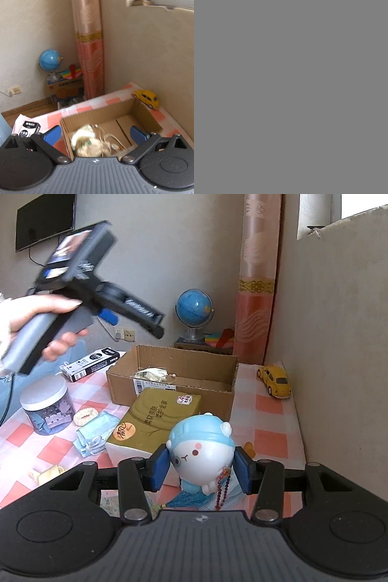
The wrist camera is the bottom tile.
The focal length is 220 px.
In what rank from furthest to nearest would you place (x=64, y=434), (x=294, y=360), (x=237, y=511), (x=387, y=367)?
1. (x=294, y=360)
2. (x=64, y=434)
3. (x=387, y=367)
4. (x=237, y=511)

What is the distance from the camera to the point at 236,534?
0.047 metres

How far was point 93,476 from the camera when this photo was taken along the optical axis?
0.249ft

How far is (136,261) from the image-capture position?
4.002ft

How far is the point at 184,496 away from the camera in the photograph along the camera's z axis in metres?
0.226

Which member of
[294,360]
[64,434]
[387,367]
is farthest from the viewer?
[294,360]

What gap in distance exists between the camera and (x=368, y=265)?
0.163 metres

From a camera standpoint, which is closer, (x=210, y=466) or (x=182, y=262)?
(x=210, y=466)

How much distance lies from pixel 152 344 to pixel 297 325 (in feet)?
3.773

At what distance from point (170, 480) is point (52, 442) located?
0.742 ft

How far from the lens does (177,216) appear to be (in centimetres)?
103.3

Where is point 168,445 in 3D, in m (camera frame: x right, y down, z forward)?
(-0.015, 0.034, 0.130)

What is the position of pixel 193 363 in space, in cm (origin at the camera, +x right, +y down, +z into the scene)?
(0.0, -5.3, 47.4)

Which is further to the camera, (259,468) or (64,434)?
(64,434)

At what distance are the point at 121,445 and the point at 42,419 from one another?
19.0 centimetres

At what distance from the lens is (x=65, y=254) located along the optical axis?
0.583 ft

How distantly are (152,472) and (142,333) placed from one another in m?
1.475

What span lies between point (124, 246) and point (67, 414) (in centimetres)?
128.1

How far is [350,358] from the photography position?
0.720ft

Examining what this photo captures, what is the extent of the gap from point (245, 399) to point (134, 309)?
0.288 m

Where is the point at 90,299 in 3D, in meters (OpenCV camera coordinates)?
(-0.114, -0.099, 0.215)

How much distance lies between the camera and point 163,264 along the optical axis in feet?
3.971

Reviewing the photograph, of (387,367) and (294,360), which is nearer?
(387,367)
